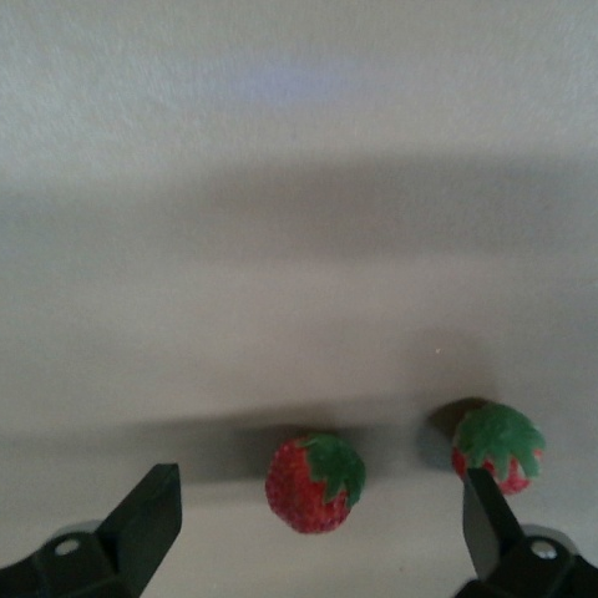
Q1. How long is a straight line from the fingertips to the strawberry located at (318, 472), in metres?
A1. 0.010 metres

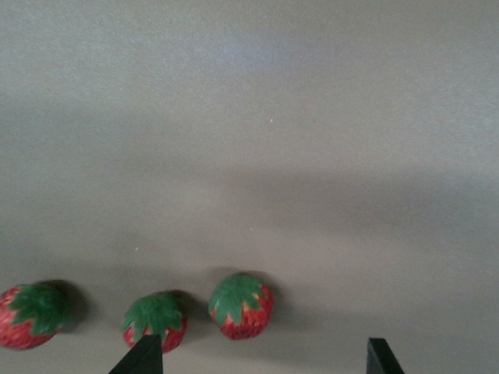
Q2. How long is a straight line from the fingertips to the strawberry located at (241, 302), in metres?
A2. 0.024 metres

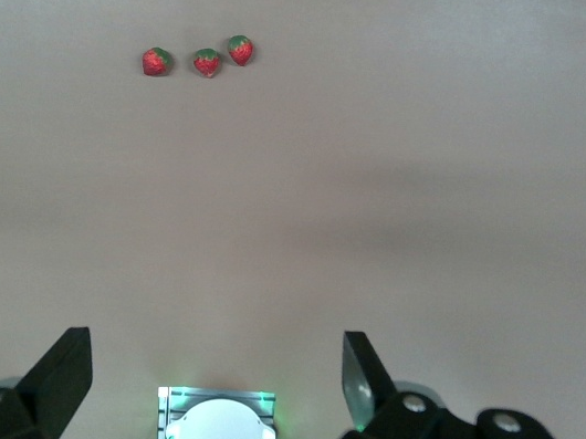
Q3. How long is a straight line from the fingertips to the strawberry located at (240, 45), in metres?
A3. 0.439 metres

